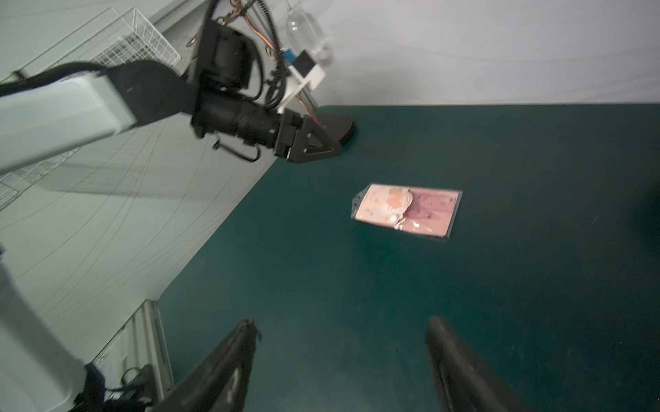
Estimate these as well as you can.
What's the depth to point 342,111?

0.721 m

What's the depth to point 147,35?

0.484 m

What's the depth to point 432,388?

0.249 m

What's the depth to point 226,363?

0.074 m

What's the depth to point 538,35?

0.333 m

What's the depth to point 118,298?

0.609 m

